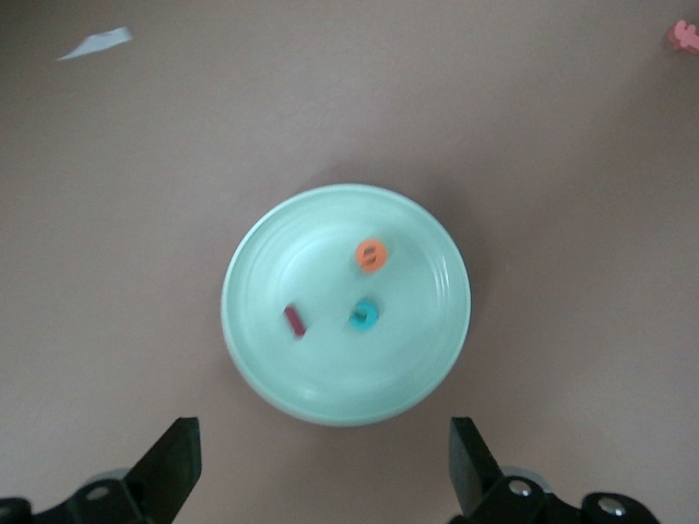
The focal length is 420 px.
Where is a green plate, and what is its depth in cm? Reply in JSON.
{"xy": [341, 376], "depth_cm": 36.3}
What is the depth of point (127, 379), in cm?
35.8
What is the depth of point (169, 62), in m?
0.315
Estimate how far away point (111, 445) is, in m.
0.368
